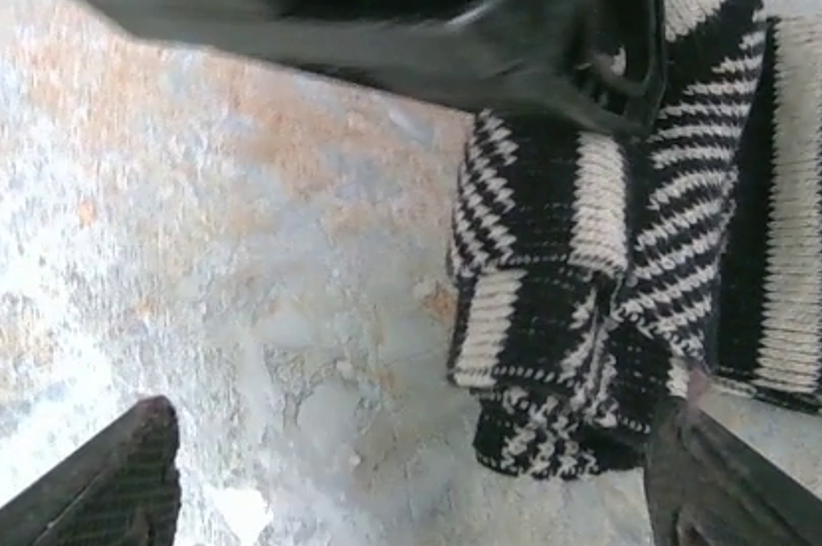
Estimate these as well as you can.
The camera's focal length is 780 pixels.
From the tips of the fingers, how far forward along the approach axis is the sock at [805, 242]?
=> 5.9 cm
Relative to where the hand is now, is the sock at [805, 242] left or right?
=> right
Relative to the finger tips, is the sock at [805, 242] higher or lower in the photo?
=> higher
